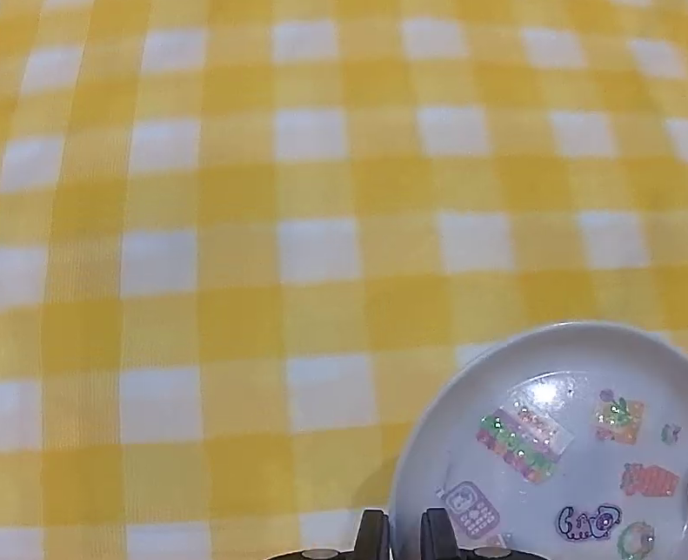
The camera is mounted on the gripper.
depth from camera for point (355, 235)
Measure in meters. -> 0.261 meters
How much larger is the depth of point (75, 529) than that of the stickered white plate at (563, 452)? Measure in meters. -> 0.037 meters
Is point (250, 322) farther from the camera than point (429, 31), or is it the other way around? -> point (429, 31)
how far apart the stickered white plate at (563, 452) and point (425, 157)
Measure in meters. -> 0.150 meters
